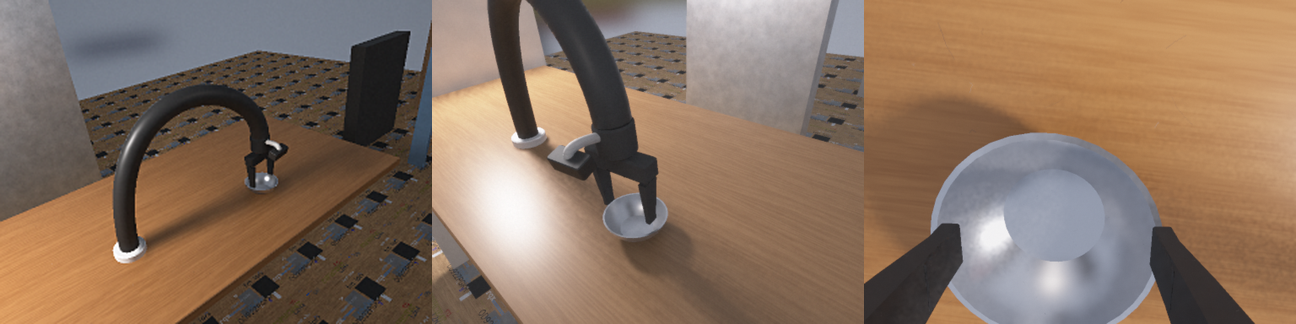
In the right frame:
* **depth reading for the bowl located at <1048, 232> (centimetres):** 18.4
* **depth reading for the spot at pixel <1195, 91> (centimetres):** 16.2
* **depth reading for the spot at pixel <979, 219> (centimetres):** 17.4
